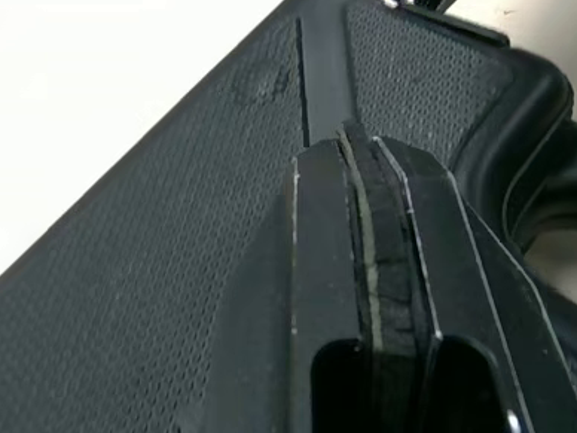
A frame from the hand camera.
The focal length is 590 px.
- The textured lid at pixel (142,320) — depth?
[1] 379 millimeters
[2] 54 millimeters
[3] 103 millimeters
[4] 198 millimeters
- 3
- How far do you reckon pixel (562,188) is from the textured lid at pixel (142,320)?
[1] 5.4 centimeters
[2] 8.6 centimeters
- 2
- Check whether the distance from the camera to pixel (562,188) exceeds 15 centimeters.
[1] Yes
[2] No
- 2
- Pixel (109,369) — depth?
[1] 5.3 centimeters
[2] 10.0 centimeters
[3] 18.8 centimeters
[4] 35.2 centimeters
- 2
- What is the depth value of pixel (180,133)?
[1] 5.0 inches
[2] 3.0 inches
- 1
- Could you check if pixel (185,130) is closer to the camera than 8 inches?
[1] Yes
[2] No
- 1
